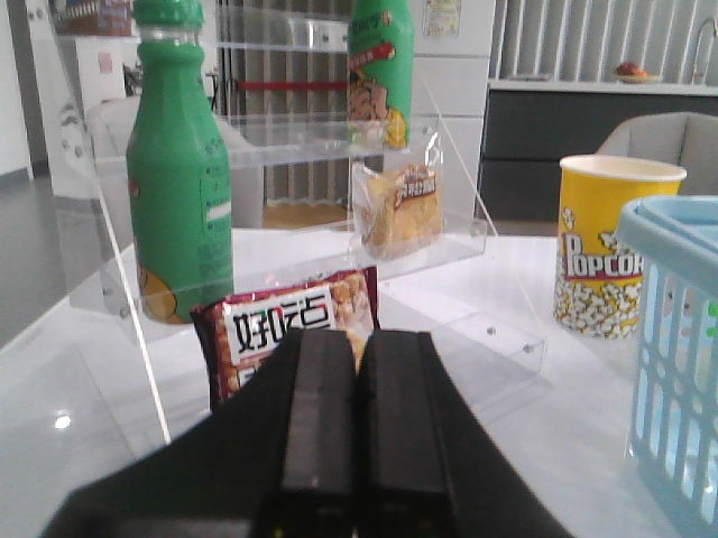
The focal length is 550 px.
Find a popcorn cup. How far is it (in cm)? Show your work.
Location: (599, 271)
Edge pixels: (606, 338), (624, 157)
Span in the image = √((624 - 606)² + (338 - 157)²) = 182 px
Physical span ≈ 20.2 cm
Distance = focal length × physical span / span in the image = 550 × 20.2 / 182 = 61.0 cm
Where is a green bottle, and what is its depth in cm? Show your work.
Location: (177, 157)
Edge pixels: (127, 163), (227, 156)
Span in the image = √((227 - 127)² + (163 - 156)²) = 100 px
Physical span ≈ 6.3 cm
Distance = focal length × physical span / span in the image = 550 × 6.3 / 100 = 34.6 cm
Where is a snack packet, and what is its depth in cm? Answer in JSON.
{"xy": [240, 330], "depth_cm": 35.0}
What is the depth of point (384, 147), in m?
0.54
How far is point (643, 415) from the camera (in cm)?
38.6
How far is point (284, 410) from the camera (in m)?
0.09
